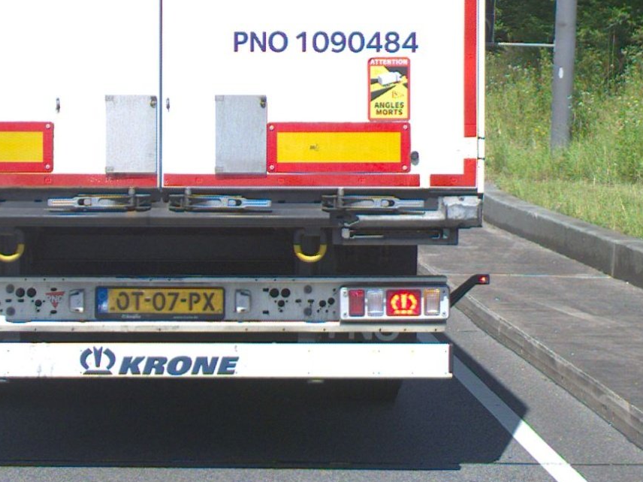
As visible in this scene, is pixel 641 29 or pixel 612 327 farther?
pixel 641 29

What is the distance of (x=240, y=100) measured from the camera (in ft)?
34.0

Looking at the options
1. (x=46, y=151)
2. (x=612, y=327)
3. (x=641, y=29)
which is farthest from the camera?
(x=641, y=29)

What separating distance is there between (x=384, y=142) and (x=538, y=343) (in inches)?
236

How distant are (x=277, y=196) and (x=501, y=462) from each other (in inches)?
71.9

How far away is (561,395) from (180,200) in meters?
4.18

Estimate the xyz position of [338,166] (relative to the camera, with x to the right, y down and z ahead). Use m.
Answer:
(0.07, -0.29, 10.05)

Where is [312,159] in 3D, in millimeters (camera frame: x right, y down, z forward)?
(-34, -315, 10026)

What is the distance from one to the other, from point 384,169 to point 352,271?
2453 mm

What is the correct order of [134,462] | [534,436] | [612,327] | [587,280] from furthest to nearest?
[587,280], [612,327], [534,436], [134,462]

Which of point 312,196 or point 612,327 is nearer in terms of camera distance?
point 312,196

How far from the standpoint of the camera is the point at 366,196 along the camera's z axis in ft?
33.0

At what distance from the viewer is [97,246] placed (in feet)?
39.2

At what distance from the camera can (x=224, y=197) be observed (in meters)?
10.0

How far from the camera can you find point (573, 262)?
22882 mm

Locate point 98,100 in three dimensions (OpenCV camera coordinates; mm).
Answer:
(-910, -569, 10471)

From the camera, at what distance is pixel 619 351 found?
14932mm

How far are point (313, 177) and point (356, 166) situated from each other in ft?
0.57

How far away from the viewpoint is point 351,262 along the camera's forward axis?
12.5 m

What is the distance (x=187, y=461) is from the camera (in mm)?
10820

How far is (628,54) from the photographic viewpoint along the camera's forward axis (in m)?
39.0

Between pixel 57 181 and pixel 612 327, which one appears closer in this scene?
pixel 57 181

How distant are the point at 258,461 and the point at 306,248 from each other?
1.51 meters
